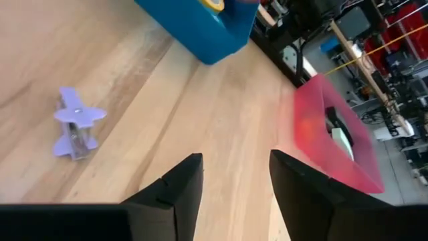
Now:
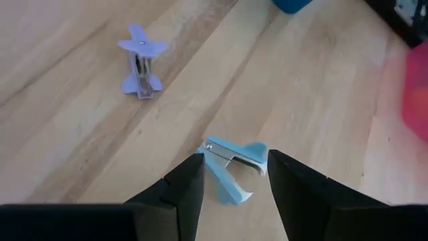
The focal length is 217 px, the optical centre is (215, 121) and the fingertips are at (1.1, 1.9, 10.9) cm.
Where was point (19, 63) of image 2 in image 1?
out of view
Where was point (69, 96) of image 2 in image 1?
out of view
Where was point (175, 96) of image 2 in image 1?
[110, 152]
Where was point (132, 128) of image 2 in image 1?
[67, 191]
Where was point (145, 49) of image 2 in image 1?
[83, 119]
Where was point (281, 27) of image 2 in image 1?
[203, 76]
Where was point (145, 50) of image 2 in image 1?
[83, 120]
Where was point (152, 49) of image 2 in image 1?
[90, 118]
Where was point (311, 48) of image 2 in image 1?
[227, 93]
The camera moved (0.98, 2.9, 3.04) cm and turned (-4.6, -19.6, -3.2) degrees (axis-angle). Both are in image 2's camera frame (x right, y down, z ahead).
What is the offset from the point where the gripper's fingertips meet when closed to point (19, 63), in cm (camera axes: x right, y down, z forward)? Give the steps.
Match in image 1: out of view, so can't triangulate
Depth by eye ≈ 14.6 cm
Right of the camera ≈ -13.4 cm
Down from the camera ≈ -3.9 cm
From the fingertips = (right, down, depth) − fingertips = (-13.4, -3.9, 14.6) − (1.1, 1.9, 10.9) = (-14.5, -5.8, 3.7) cm
Would the fingertips close on that exact spot? no
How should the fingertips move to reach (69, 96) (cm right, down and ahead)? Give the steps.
Match in image 1: out of view, so can't triangulate
Depth by eye ≈ 15.3 cm
Right of the camera = (x − centre x) × depth / focal length = (69 − 215) × 15.3 / 217 = -10.3 cm
Down from the camera = (y − centre y) × depth / focal length = (96 − 121) × 15.3 / 217 = -1.8 cm
From the fingertips = (right, down, depth) − fingertips = (-10.3, -1.8, 15.3) − (1.1, 1.9, 10.9) = (-11.4, -3.7, 4.4) cm
Would the fingertips close on that exact spot? no
